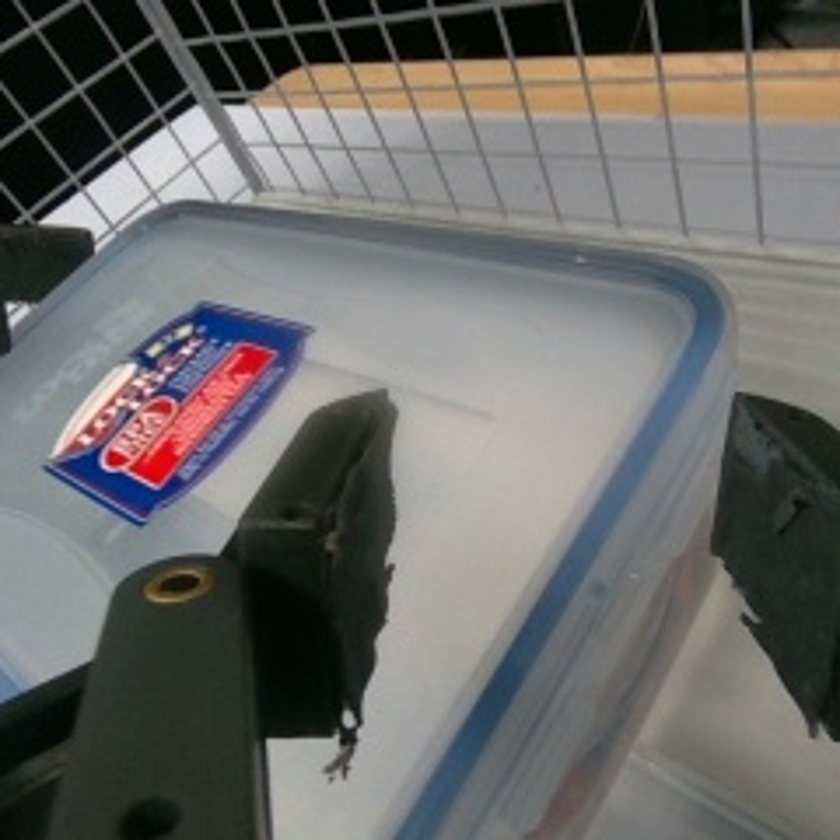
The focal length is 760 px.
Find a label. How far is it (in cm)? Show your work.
Location: (218, 365)
Endpoints: (87, 493), (263, 317)
Apparent size = sqrt((263 - 87)^2 + (493 - 317)^2) = 249 px
Actual size ≈ 6.0 cm
Distance = focal length * actual size / apparent size = 760 * 6.0 / 249 = 18.3 cm
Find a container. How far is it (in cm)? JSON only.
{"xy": [561, 638], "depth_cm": 9.3}
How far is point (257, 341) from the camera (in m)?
0.195
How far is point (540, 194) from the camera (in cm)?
30.5
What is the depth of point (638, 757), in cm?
15.8
